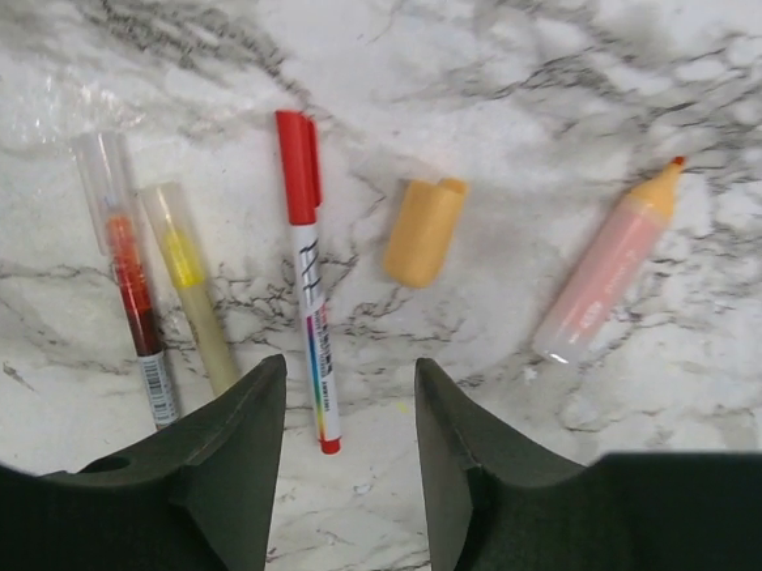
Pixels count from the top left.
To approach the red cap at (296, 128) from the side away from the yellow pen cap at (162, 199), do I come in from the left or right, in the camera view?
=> right
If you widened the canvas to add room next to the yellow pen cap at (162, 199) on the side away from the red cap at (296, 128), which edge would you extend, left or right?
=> left
